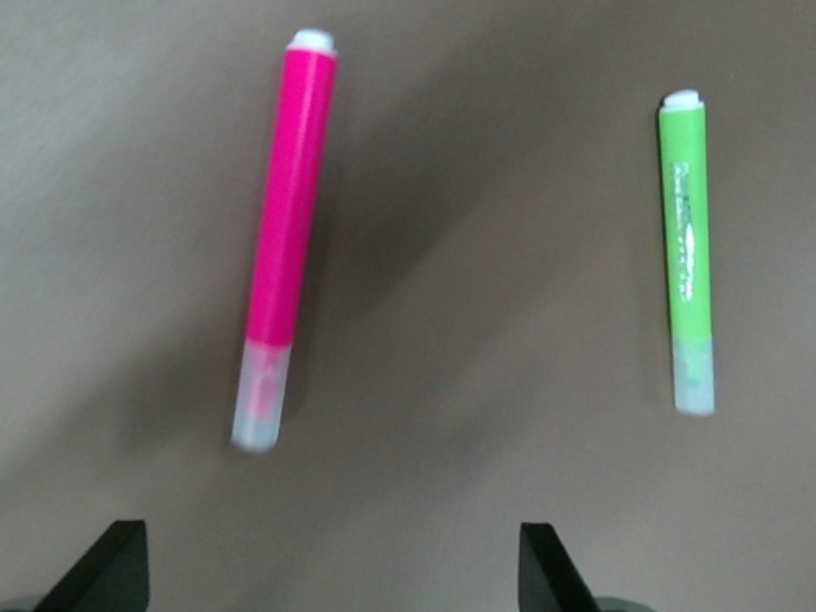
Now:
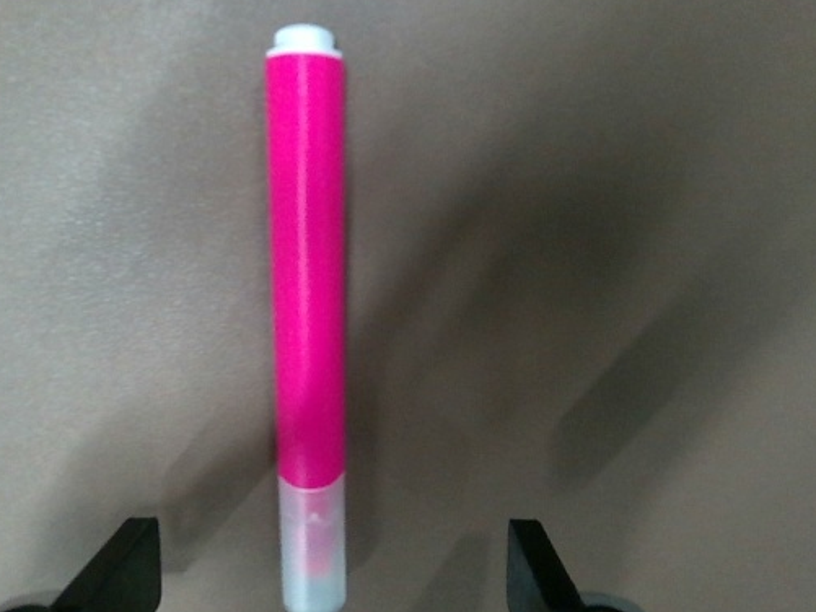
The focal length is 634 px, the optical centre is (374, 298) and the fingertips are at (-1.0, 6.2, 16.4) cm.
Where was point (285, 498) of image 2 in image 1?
[249, 354]
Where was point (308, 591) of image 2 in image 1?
[255, 424]
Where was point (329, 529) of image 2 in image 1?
[276, 383]
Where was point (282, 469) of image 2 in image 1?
[250, 332]
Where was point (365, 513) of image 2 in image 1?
[296, 389]
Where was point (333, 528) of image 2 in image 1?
[278, 383]
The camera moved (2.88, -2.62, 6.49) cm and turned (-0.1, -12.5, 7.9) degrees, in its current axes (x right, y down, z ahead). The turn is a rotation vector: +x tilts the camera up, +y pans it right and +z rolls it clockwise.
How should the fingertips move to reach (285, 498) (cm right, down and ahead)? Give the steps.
Match in image 1: (249, 354)
Lens distortion: small
Corrected for the turn = (249, 354) rotated by (0.1, 12.5, -7.9) degrees = (397, 359)
Parallax in y = 359 - 498 = -139 px
Pixels from centre = 359 - 298 = 61 px
Depth = (focal length * move down - pixels from centre * move ahead) / parallax = (634 * (-2.62) - 61 * 6.49) / (-139) = (-1661.08 - 395.89) / (-139) = -2056.97 / (-139) = 14.8 cm
Right of the camera = (x - centre x) * depth / focal length = (285 - 374) * 14.8 / 634 = -2.1 cm
Down from the camera = (y - centre y) * depth / focal length = (498 - 298) * 14.8 / 634 = 4.7 cm
Offset = (right, down, depth) - fingertips = (-2.1, 4.7, 14.8) - (-1.0, 6.2, 16.4) = (-1.1, -1.5, -1.6) cm
Would closing now pinch that exact spot? maybe
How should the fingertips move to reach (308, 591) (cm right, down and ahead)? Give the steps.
Match in image 1: (255, 424)
Lens distortion: small
Corrected for the turn = (255, 424) rotated by (0.1, 12.5, -7.9) degrees = (412, 427)
Parallax in y = 427 - 591 = -164 px
Pixels from centre = 427 - 298 = 129 px
Depth = (focal length * move down - pixels from centre * move ahead) / parallax = (634 * (-2.62) - 129 * 6.49) / (-164) = (-1661.08 - 837.21) / (-164) = -2498.29 / (-164) = 15.2 cm
Right of the camera = (x - centre x) * depth / focal length = (308 - 374) * 15.2 / 634 = -1.6 cm
Down from the camera = (y - centre y) * depth / focal length = (591 - 298) * 15.2 / 634 = 7.0 cm
Offset = (right, down, depth) - fingertips = (-1.6, 7.0, 15.2) - (-1.0, 6.2, 16.4) = (-0.6, 0.8, -1.2) cm
Would closing now pinch that exact spot? yes
